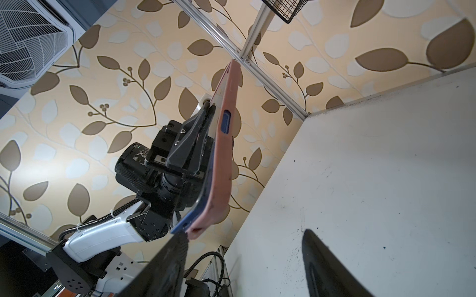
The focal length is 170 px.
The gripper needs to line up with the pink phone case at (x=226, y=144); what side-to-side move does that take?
8 mm to the left.
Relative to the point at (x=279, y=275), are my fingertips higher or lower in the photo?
Higher.
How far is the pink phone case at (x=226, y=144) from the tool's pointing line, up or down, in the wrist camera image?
44 mm up.
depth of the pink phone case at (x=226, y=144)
96 mm.
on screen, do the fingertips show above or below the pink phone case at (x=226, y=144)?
Below.
